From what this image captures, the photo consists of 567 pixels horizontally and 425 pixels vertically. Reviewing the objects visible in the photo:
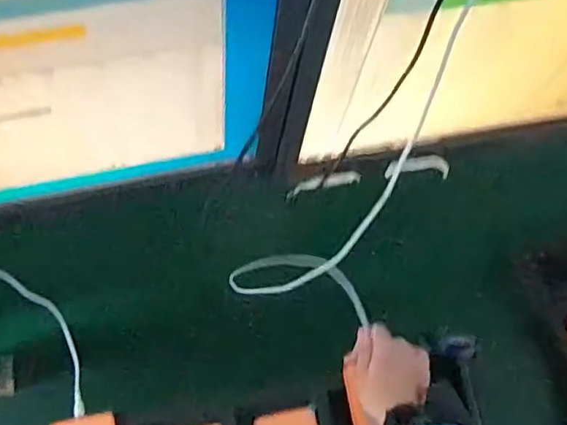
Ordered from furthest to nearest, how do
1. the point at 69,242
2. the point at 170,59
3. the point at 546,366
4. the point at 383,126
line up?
the point at 546,366 > the point at 69,242 > the point at 383,126 > the point at 170,59

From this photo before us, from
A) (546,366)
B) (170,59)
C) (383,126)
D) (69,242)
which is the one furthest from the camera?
(546,366)

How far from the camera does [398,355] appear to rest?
66.6 centimetres

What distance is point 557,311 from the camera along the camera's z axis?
2.862ft

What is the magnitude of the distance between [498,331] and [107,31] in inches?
29.26

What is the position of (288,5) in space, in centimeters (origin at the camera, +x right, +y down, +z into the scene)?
(0.2, -10.7, 29.6)

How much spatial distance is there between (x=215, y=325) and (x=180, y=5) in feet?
1.578

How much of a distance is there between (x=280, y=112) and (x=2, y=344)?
605 millimetres

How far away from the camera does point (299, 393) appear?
670 mm

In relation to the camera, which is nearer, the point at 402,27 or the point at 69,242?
the point at 402,27

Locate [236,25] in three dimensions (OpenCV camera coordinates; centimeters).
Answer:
(-2.6, -9.9, 30.1)

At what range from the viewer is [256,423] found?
2.147ft

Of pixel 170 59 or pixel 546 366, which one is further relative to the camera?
pixel 546 366

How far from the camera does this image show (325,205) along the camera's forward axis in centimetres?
68.4

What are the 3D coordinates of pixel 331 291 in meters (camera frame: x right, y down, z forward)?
(0.059, 0.101, 0.705)

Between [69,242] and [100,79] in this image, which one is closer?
[100,79]

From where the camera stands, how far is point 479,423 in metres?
0.783

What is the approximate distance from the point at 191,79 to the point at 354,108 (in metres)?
0.131

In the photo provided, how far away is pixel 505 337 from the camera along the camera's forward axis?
0.837 meters

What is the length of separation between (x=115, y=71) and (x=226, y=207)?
1.296ft

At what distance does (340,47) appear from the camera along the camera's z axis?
0.343 metres

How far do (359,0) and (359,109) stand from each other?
0.113 m

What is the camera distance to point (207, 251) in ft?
2.295
